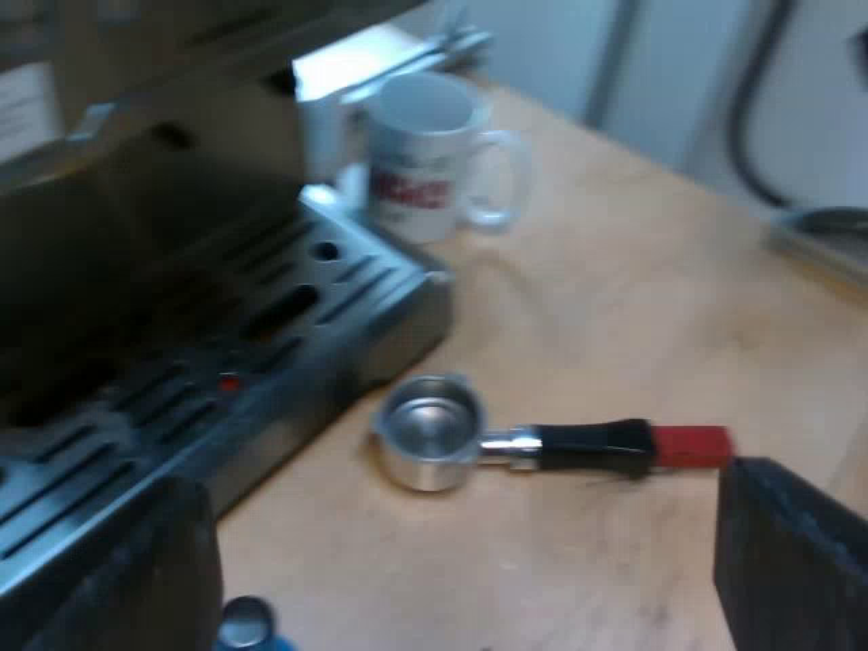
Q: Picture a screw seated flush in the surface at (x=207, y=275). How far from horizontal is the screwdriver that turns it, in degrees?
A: 89
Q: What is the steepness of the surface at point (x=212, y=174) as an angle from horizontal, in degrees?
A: 89
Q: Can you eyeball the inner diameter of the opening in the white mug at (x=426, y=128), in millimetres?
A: 78
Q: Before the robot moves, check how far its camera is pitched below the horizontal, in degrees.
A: 44
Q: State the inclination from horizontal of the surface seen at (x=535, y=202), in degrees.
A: 0
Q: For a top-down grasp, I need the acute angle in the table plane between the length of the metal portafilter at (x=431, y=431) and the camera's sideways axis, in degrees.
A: 3
